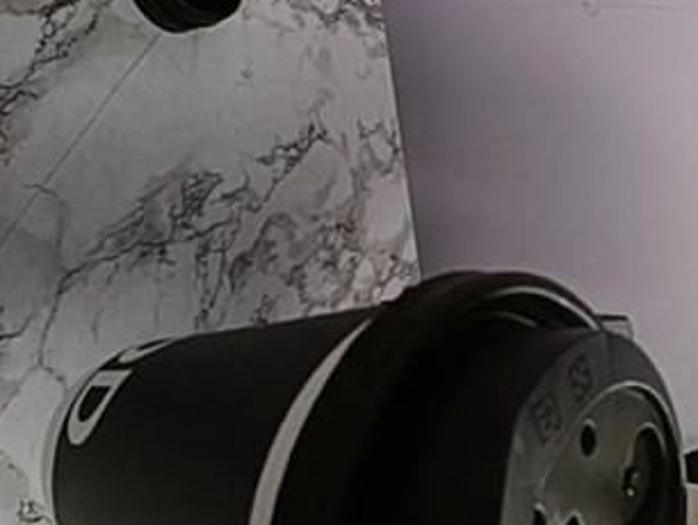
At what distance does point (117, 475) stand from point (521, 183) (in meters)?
0.640

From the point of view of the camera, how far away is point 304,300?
1.620 feet

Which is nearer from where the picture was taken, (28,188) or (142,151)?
(28,188)

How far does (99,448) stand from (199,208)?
25.7cm

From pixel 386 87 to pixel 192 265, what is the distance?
32.9 cm

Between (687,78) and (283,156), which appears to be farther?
(687,78)

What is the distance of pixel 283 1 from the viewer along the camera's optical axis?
1.541ft

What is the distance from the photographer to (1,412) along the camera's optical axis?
25.8 cm

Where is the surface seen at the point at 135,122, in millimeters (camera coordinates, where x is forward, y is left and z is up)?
(335, 97, 63)

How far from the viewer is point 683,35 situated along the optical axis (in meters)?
0.622

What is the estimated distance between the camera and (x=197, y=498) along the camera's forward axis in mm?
112

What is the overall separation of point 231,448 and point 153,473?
0.066 ft

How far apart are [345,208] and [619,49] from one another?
0.304 m

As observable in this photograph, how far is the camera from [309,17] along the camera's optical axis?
50.8cm

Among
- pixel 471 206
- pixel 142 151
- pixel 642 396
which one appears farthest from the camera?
pixel 471 206

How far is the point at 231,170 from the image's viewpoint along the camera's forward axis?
41.4 centimetres

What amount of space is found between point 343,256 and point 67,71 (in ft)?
0.942

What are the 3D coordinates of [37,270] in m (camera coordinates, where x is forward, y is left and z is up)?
(0.279, 0.119, -0.004)

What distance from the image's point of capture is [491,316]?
0.117 m

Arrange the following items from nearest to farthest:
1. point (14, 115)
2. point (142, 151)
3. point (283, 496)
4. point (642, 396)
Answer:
point (283, 496)
point (642, 396)
point (14, 115)
point (142, 151)

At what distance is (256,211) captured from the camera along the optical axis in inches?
17.26

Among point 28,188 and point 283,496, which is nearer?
point 283,496

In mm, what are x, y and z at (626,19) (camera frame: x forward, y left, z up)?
(637, -249, 216)
